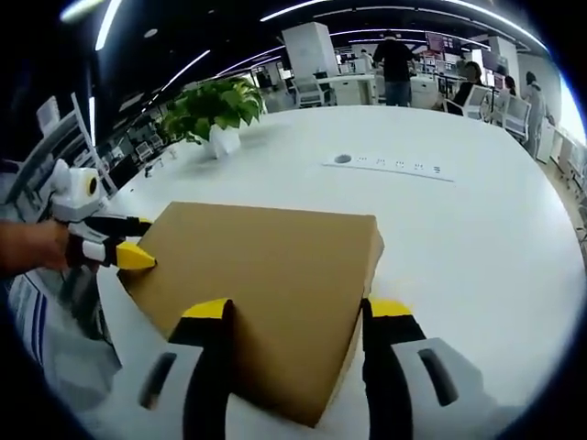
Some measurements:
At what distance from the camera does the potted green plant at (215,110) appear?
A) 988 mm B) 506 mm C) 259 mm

B) 506 mm

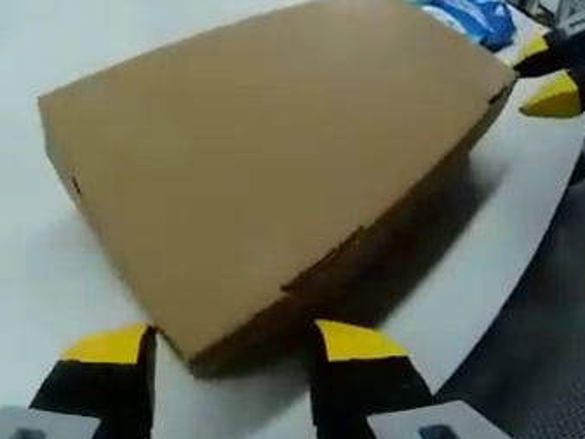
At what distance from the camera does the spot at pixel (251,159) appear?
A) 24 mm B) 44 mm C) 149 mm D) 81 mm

C) 149 mm

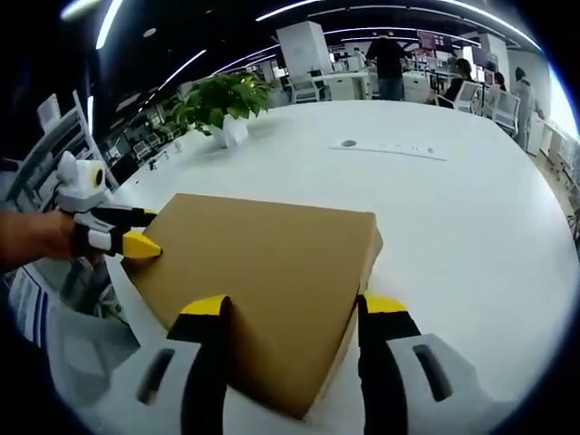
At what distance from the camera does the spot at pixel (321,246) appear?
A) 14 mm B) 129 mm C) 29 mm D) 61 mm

B) 129 mm

